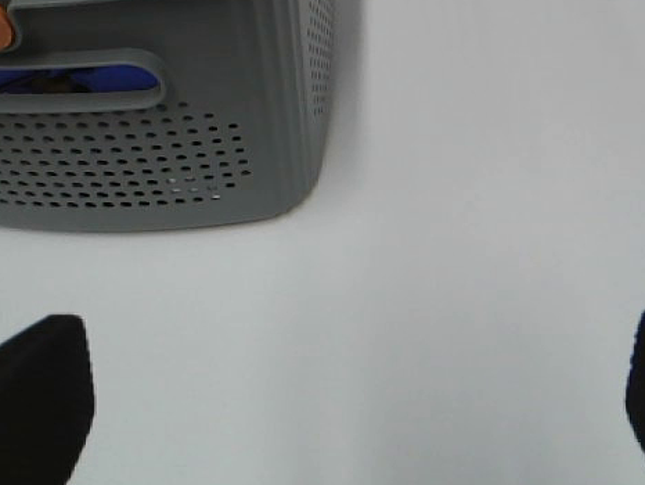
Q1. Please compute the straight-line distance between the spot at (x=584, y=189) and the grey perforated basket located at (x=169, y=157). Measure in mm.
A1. Approximately 258 mm

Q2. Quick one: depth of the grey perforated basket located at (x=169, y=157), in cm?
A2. Approximately 36.5 cm

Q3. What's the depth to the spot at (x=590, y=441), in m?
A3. Approximately 0.347 m

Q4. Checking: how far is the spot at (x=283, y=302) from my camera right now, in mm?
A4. Approximately 403 mm

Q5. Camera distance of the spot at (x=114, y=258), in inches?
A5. Approximately 16.9 in

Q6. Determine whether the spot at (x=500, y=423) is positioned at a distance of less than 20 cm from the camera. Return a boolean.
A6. False

